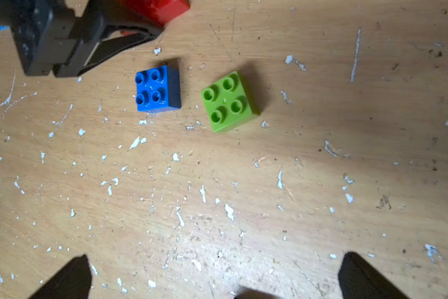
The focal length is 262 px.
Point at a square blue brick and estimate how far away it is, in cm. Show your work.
Position in the image: (156, 89)
Endpoints: (137, 89), (179, 87)
Size in the image = √((179 - 137)² + (89 - 87)²) = 42 px
True size ≈ 3.6 cm
Distance = focal length · true size / size in the image = 262 · 3.6 / 42 = 22.5 cm
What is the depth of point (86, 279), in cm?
9.8
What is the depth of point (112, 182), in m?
0.252
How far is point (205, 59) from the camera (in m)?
0.217
